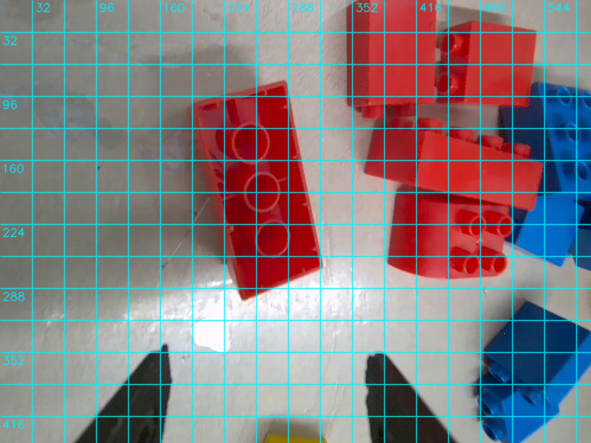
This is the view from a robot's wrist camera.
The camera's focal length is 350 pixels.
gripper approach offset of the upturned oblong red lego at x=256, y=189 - 4.6 cm
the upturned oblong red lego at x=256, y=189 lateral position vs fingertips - Left by 0.4 cm
